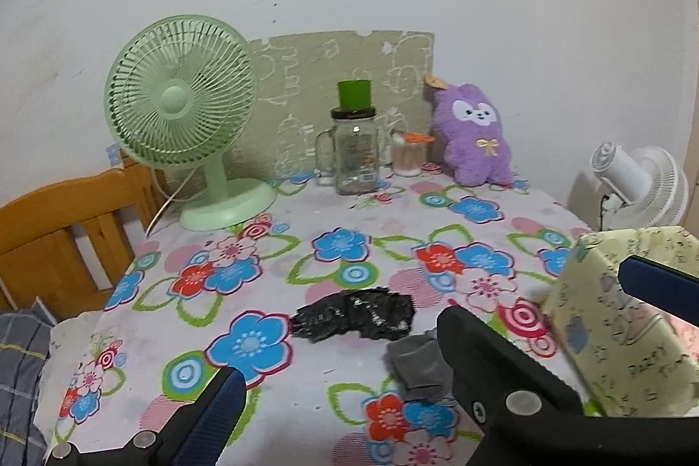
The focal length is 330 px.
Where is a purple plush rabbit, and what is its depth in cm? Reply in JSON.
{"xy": [470, 137], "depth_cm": 53.6}
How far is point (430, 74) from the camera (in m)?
0.57
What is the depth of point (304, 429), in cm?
21.9
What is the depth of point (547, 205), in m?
0.50
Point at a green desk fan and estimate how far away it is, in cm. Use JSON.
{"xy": [178, 111], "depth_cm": 31.9}
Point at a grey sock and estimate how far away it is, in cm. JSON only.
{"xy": [415, 368], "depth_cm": 22.0}
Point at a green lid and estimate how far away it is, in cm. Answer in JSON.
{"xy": [354, 95], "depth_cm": 45.3}
